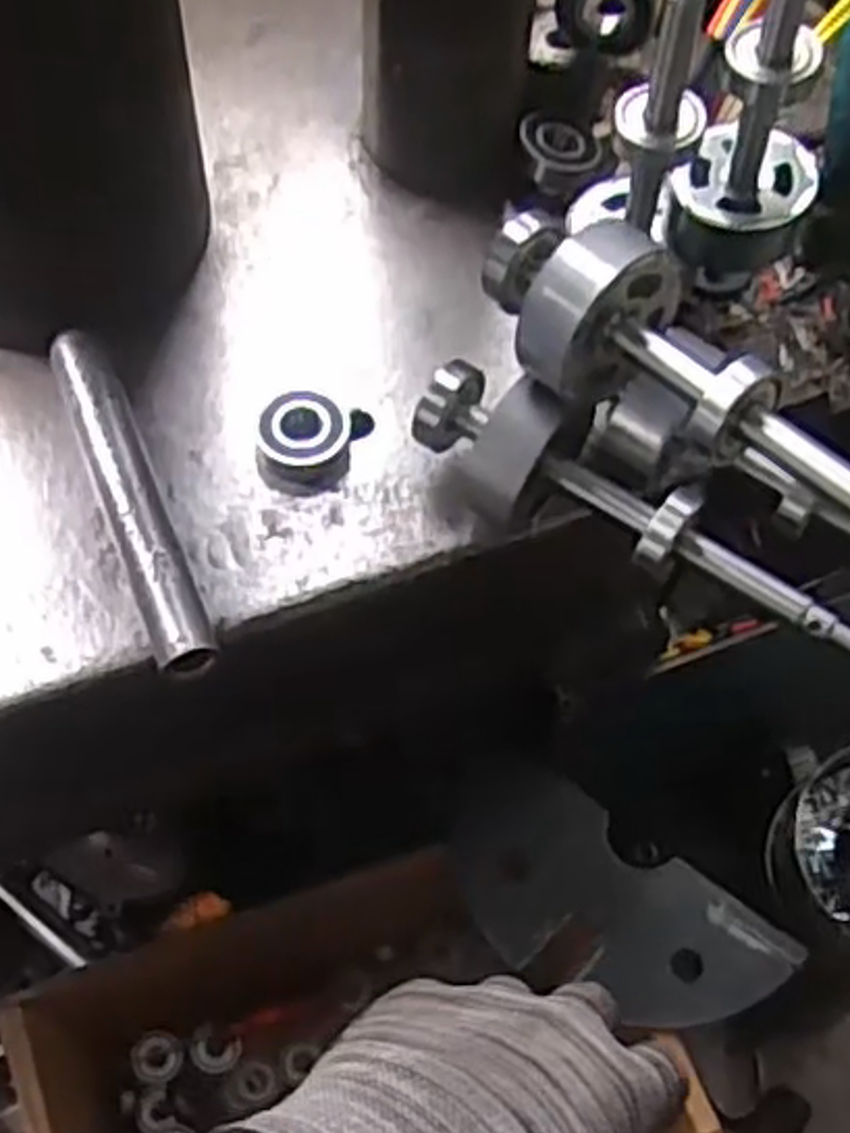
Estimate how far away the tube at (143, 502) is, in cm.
42.8
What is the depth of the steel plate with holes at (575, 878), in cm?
61.8
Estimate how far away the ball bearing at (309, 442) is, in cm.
44.1
